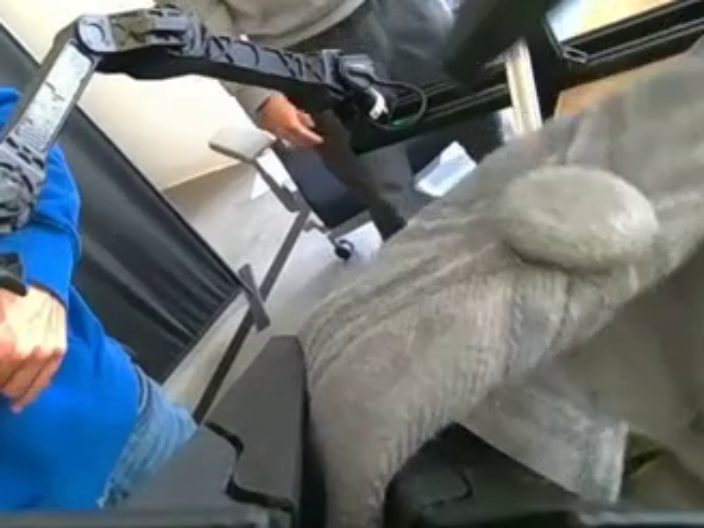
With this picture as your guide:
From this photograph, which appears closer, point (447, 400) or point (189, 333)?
point (447, 400)

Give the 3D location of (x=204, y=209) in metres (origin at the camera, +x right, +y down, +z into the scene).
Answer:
(-0.784, -0.291, 3.602)

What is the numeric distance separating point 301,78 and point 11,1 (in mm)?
1726

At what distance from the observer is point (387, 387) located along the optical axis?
0.260 feet

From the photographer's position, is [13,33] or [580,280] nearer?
[580,280]

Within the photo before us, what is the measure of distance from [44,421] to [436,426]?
2.219ft

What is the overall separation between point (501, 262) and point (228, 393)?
0.038 meters

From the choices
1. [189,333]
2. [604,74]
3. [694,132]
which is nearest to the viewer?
[694,132]

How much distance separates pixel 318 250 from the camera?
266.9cm

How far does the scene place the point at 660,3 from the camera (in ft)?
2.518

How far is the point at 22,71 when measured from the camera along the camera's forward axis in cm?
195.7

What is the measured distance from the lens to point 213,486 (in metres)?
0.060

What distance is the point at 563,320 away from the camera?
0.089 meters

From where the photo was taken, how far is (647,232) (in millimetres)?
95

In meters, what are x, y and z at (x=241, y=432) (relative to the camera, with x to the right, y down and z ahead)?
(-0.012, 0.017, 0.071)

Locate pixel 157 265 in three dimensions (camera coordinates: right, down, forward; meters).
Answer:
(-0.702, 0.004, 2.426)

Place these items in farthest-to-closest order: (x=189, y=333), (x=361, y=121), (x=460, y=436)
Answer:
(x=189, y=333) → (x=361, y=121) → (x=460, y=436)

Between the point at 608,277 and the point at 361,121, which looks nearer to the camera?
the point at 608,277

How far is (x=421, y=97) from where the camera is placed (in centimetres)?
93.8

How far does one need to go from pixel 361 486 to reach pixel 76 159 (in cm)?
229.4

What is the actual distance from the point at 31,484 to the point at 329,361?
671 millimetres

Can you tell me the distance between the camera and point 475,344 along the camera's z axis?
0.083 m

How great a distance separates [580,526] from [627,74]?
0.791 metres
